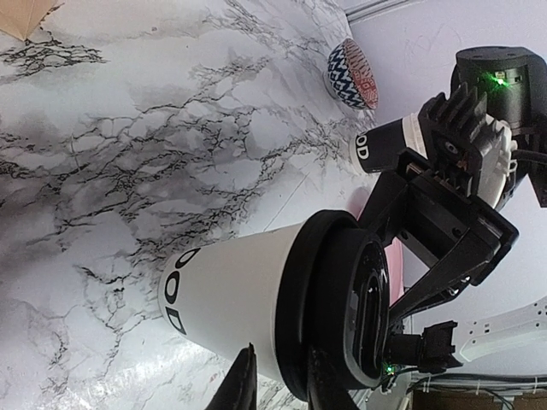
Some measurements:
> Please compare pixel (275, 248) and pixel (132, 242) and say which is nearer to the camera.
pixel (275, 248)
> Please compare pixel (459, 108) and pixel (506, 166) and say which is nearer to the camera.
pixel (459, 108)
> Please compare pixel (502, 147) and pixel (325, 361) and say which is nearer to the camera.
pixel (325, 361)
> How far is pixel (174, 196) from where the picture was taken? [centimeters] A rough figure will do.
19
